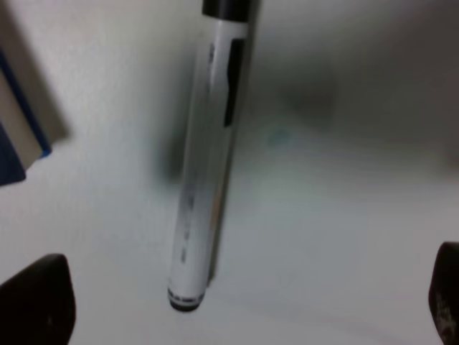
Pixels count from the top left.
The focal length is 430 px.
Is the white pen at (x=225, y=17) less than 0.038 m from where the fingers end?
no
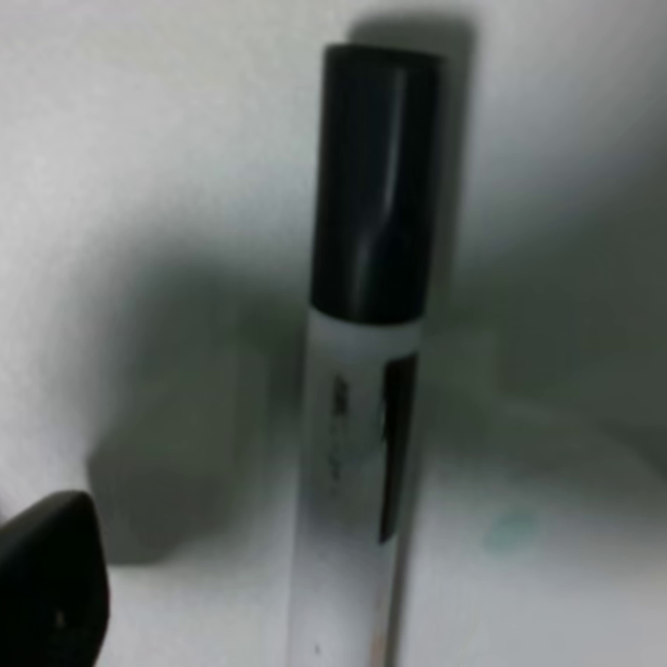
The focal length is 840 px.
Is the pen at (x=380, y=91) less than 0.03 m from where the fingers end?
no
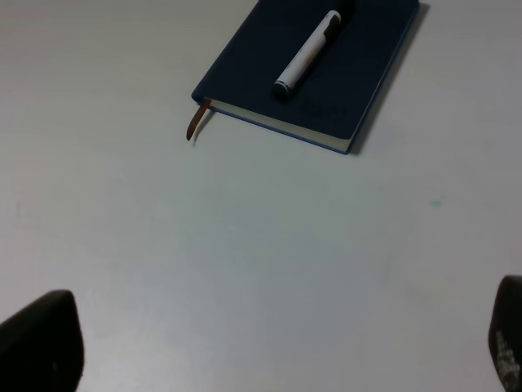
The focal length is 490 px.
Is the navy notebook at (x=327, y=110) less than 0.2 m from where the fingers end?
no
